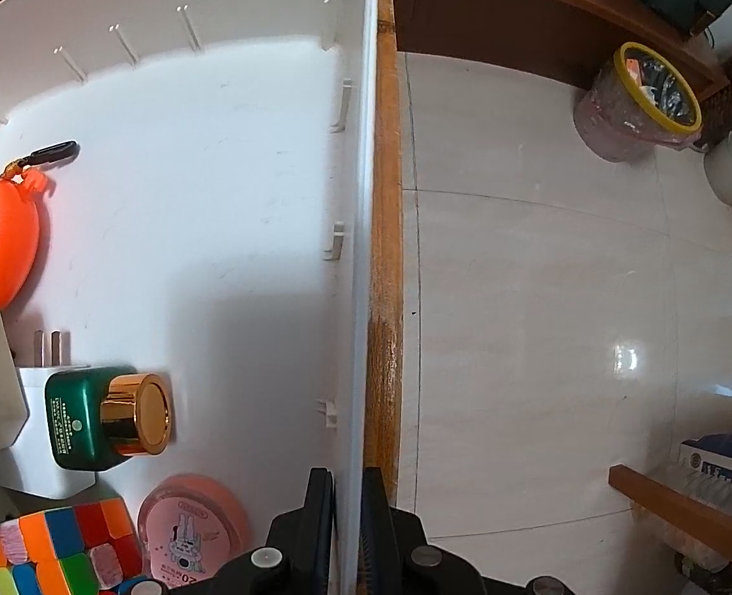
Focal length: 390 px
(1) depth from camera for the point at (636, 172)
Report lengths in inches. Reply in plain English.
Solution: About 36.1in from the camera.
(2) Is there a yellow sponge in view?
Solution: no
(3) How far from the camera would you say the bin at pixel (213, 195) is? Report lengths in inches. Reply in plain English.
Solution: Roughly 6.2in from the viewpoint.
